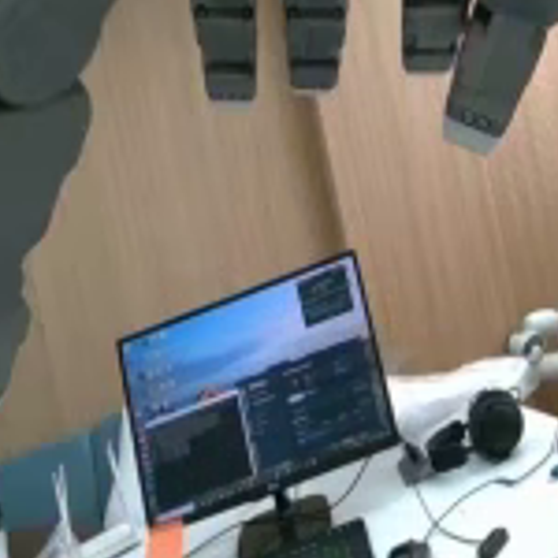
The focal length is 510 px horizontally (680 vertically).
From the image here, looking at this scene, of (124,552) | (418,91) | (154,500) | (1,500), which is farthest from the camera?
(418,91)

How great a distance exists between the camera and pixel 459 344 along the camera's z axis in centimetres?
270.2

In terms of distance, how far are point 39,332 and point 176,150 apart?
40.70 inches

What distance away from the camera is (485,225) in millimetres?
2755

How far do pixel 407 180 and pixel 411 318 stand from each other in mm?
550

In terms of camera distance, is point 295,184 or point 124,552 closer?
point 124,552

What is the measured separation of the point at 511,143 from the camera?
2854mm

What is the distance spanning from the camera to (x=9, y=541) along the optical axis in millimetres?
2275

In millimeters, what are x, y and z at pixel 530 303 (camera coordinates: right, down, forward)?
(1400, 101, 2820)

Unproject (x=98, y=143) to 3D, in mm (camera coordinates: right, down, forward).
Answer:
(-986, -561, 2779)

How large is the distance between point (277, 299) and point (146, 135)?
77.08 inches

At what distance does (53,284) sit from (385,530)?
2.264 metres

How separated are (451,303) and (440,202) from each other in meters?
0.409

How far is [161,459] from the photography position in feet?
3.531

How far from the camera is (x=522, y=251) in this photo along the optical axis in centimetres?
283.0

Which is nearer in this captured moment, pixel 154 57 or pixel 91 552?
pixel 91 552

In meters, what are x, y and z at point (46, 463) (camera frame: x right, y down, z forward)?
(-1.080, 0.644, 2.383)

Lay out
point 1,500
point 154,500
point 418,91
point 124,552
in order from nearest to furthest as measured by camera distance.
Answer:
point 154,500 < point 124,552 < point 1,500 < point 418,91

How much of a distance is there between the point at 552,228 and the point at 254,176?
1.706 metres

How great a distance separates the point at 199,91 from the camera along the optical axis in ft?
9.349

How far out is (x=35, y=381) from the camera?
2.686 m

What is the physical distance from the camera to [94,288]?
2744mm
